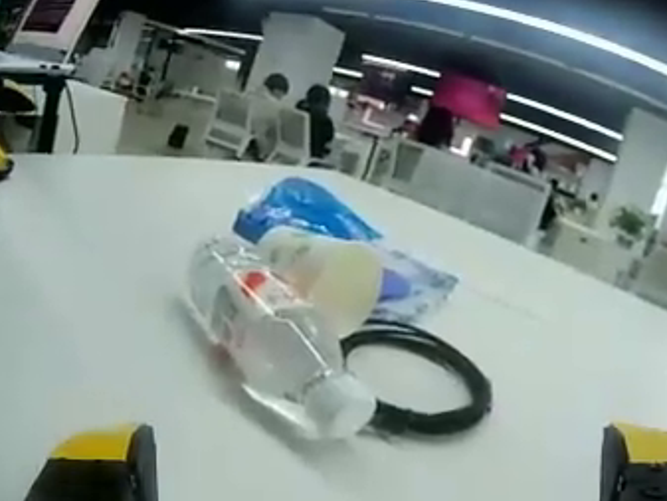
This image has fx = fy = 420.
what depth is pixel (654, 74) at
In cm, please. 341.2
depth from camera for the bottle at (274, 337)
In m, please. 0.241
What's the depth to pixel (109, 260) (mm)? 344
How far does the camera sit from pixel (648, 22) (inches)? 98.5
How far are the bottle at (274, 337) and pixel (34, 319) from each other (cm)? 16.9
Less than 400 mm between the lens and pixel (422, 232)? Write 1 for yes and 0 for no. 0
